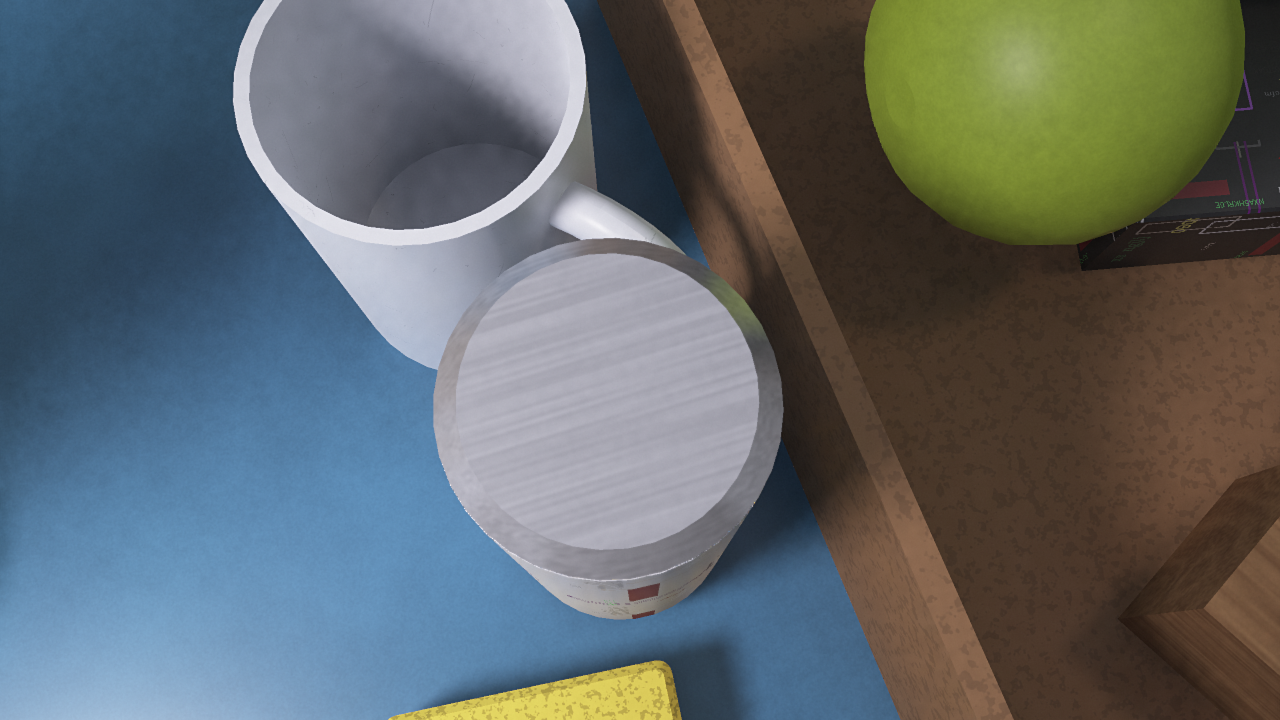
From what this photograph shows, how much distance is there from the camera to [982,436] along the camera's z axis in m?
0.31

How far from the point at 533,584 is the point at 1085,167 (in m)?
0.16

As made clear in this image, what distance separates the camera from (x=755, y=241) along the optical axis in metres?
0.26

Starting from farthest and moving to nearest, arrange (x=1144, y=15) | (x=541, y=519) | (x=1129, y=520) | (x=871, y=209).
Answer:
(x=871, y=209), (x=1129, y=520), (x=1144, y=15), (x=541, y=519)

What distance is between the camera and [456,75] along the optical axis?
0.968 feet

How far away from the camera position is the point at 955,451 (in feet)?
1.02

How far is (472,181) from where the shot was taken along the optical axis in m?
0.33

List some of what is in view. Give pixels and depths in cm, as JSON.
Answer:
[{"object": "can", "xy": [609, 420], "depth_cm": 18.1}]

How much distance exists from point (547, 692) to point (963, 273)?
0.15m

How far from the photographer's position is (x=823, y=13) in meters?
0.34

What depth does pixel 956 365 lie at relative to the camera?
0.32m

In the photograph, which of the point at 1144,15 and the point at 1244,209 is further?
the point at 1244,209

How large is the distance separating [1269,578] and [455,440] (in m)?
0.18

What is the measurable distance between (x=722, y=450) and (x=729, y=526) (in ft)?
0.04

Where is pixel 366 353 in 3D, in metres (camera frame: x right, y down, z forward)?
(-0.072, -0.002, 0.322)

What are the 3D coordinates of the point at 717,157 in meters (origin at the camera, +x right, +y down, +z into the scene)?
(0.017, -0.044, 0.268)

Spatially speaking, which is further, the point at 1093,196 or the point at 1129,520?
the point at 1129,520

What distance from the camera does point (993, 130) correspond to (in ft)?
0.79
